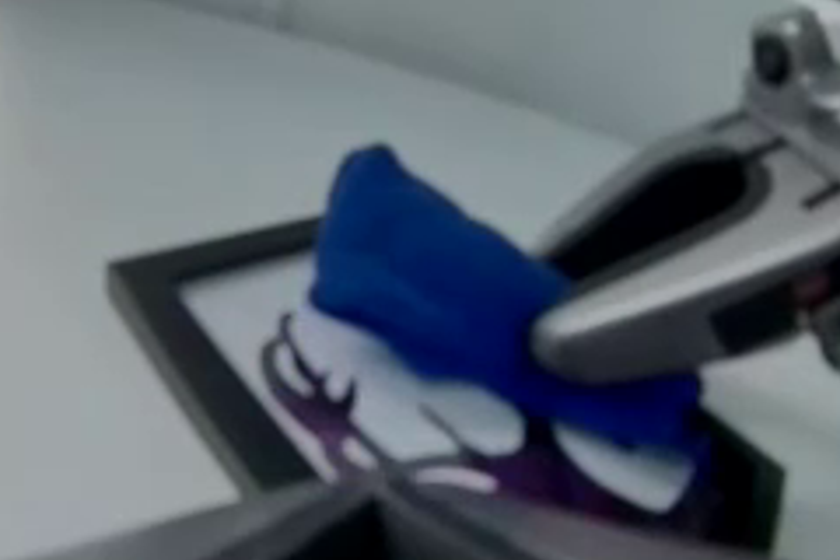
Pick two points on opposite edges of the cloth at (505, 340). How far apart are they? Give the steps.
True size ≈ 4.5 cm
Edges: (473, 386), (558, 266)
Size in the image = √((558 − 473)² + (386 − 266)²) = 147 px
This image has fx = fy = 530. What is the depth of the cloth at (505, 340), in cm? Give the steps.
Depth = focal length × true size ÷ size in the image = 530 × 4.5 ÷ 147 = 16.2 cm
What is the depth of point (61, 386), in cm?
12.8
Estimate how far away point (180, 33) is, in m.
0.45
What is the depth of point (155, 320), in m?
0.14
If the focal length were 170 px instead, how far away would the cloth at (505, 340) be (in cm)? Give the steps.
Depth = focal length × true size ÷ size in the image = 170 × 4.5 ÷ 147 = 5.2 cm
